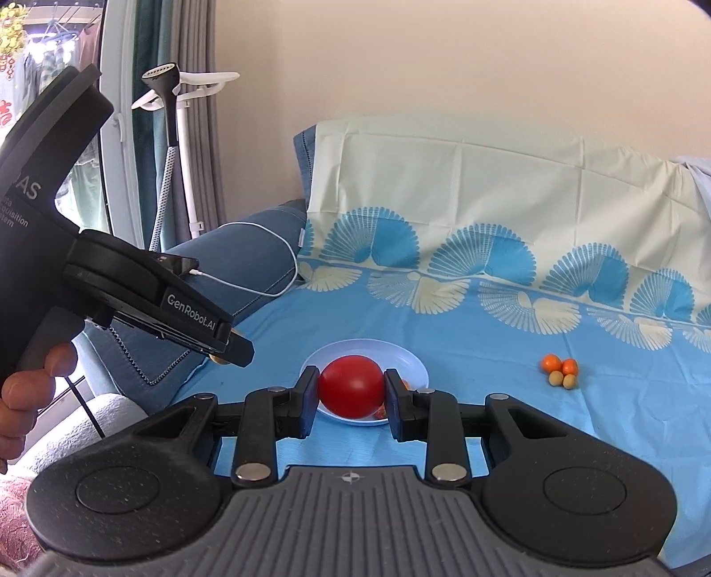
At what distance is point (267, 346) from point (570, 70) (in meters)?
1.02

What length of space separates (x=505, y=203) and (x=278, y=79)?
806 millimetres

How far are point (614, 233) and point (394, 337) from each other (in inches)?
23.26

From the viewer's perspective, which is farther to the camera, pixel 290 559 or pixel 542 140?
pixel 542 140

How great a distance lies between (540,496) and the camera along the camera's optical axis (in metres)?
0.04

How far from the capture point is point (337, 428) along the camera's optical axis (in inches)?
16.46

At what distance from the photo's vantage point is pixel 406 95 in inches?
31.56

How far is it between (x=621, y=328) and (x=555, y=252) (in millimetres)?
249

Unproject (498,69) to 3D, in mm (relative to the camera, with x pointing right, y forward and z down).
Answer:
(391, 673, -614)

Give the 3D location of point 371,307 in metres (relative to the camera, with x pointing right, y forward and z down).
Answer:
(0.041, 0.706, 0.019)

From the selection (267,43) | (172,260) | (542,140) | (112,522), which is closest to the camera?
(112,522)

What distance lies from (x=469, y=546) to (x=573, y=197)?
841 millimetres

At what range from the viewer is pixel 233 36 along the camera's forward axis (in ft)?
2.85

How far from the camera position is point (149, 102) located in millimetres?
745

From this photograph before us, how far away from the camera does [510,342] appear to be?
1.918 ft

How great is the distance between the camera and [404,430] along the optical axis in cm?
9.5

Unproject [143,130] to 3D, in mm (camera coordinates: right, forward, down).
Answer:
(-698, 846, -561)

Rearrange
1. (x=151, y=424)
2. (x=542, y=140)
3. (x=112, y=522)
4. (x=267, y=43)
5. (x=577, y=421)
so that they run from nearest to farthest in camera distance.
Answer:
(x=112, y=522) < (x=151, y=424) < (x=577, y=421) < (x=542, y=140) < (x=267, y=43)

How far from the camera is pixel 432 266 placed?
0.80 metres

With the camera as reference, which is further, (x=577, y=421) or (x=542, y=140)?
(x=542, y=140)

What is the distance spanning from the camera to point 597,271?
62.7 cm

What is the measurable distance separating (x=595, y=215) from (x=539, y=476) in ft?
2.73

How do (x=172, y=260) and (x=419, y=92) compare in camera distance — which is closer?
(x=172, y=260)
